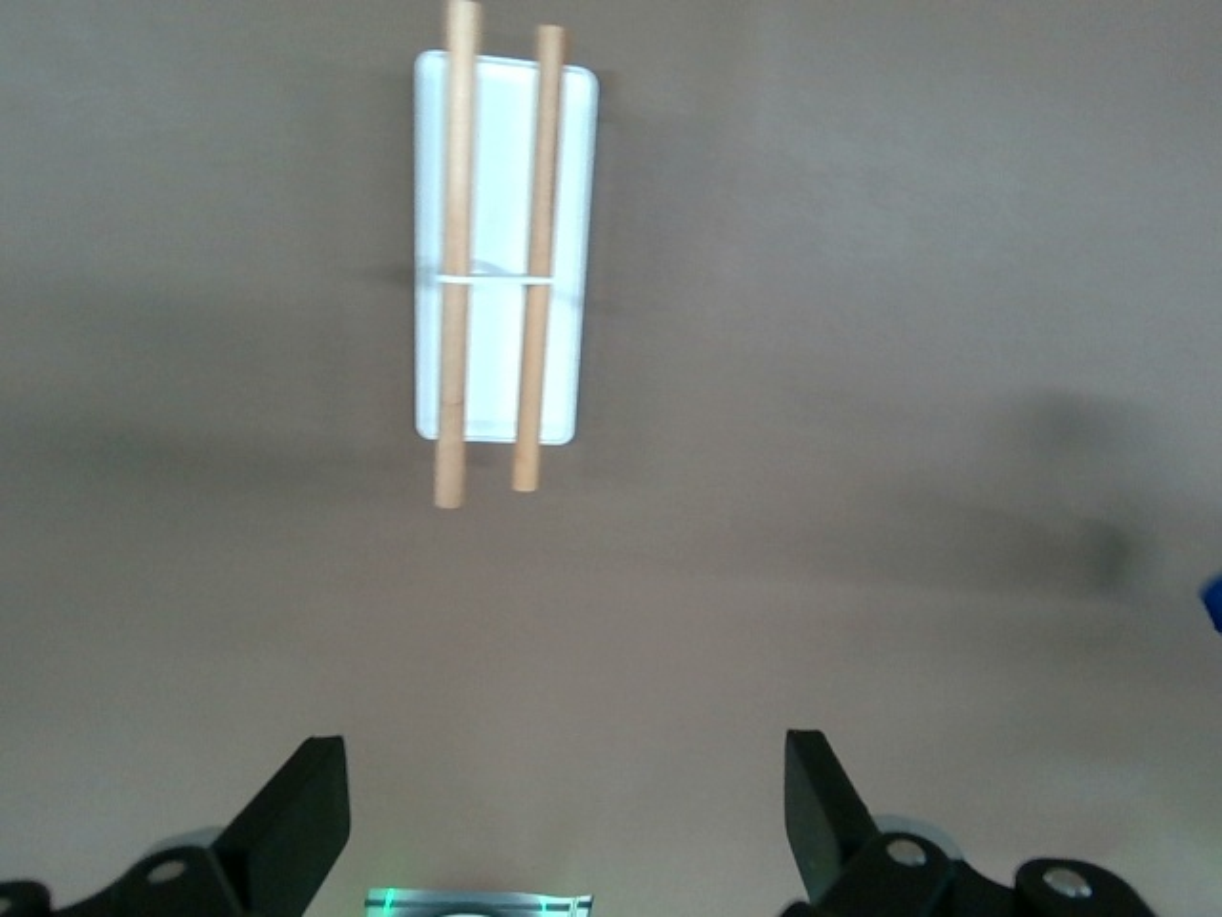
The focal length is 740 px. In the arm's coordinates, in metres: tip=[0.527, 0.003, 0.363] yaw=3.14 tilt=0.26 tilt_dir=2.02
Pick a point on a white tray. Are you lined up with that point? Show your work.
White tray: pixel (506, 85)
Spot straight below the gripper: (541, 425)
Offset right in the picture ≈ -0.008 m
Offset up in the picture ≈ 0.190 m
Picture right, in the arm's axes = (cos(yaw), sin(yaw)) = (cos(3.14), sin(3.14)) = (-1.000, 0.002)
Picture up, in the arm's axes = (-sin(yaw), cos(yaw)) = (-0.002, -1.000)
Move = offset right × picture right + offset up × picture up = -0.008 × (-1.000, 0.002) + 0.190 × (-0.002, -1.000) = (0.008, -0.190) m
Target = tip + move = (0.527, 0.003) + (0.008, -0.190) = (0.535, -0.187) m
Distance to move = √(0.008² + (-0.190)²) = 0.190 m
Lined up (within 0.02 m)? 0.190 ≥ 0.02, so no
